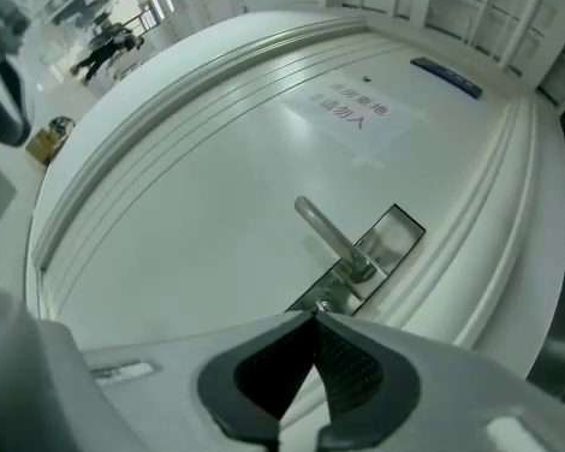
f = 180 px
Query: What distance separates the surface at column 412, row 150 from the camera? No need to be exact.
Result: Close to 11in.
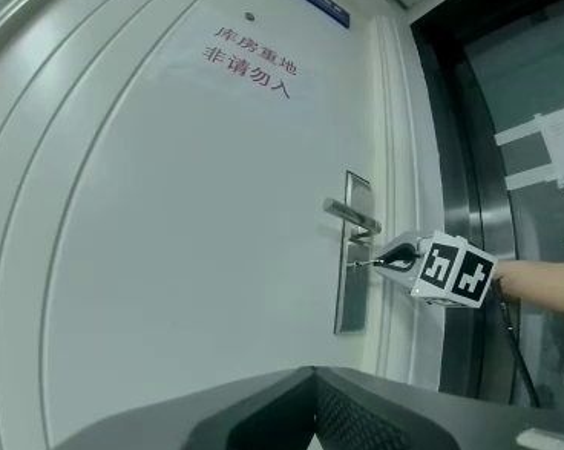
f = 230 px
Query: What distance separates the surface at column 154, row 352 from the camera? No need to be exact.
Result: Close to 10in.
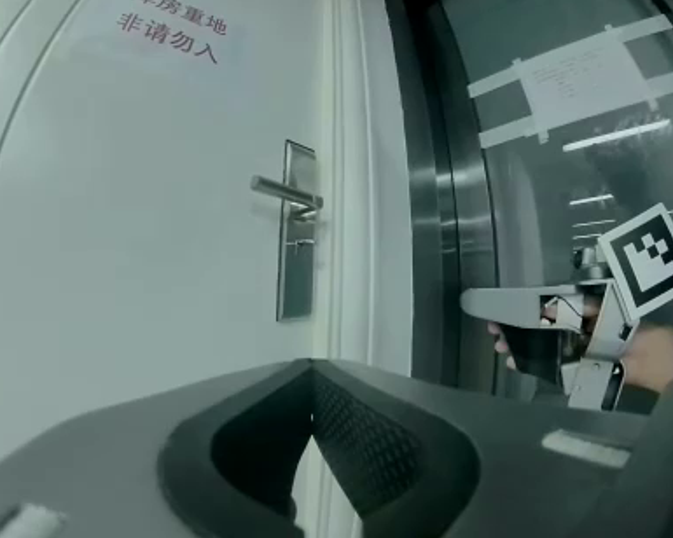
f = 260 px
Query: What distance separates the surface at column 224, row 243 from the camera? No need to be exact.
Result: Close to 15in.
